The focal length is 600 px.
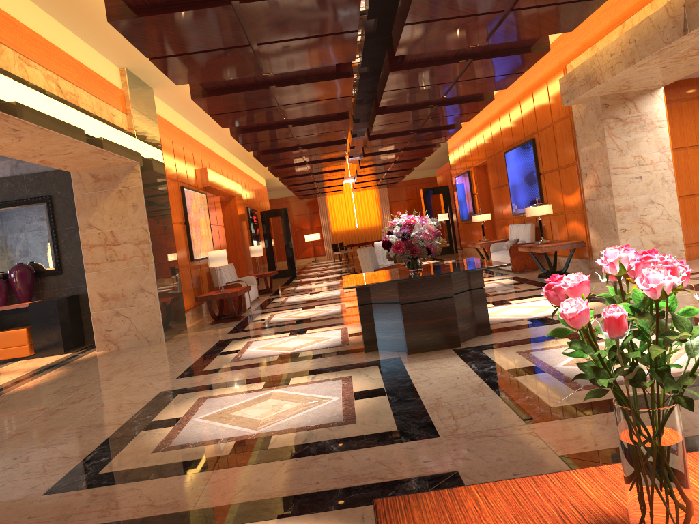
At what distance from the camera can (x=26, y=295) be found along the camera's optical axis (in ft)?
32.2

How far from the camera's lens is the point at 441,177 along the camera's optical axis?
25.8m

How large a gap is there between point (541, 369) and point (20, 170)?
30.0ft

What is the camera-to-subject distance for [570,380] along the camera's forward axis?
423 cm

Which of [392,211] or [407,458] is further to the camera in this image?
[392,211]

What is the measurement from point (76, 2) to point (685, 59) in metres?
7.04

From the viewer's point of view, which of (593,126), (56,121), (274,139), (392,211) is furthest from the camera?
(392,211)

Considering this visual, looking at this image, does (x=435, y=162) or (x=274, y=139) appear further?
(x=435, y=162)

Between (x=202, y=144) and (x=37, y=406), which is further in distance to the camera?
(x=202, y=144)

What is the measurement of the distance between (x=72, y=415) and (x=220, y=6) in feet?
12.3

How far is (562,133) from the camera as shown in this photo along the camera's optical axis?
1035cm

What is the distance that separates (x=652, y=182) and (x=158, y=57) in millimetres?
7061

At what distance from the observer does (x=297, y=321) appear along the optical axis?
9432 mm

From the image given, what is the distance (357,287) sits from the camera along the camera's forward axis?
5.66m

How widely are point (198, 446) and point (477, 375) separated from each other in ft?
7.04

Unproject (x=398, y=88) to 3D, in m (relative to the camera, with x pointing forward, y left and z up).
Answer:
(9.01, -0.74, 2.23)

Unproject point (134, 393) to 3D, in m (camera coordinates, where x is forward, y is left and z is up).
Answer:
(5.83, 2.07, -1.50)

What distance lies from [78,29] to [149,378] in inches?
171

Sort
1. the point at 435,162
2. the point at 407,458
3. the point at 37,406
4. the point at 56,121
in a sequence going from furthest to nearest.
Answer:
the point at 435,162 → the point at 56,121 → the point at 37,406 → the point at 407,458

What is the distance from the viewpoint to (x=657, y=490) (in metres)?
1.15

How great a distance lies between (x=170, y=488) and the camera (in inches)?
129

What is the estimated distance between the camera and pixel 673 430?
1.14m

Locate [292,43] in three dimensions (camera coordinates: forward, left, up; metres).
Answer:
(6.30, 0.59, 2.03)
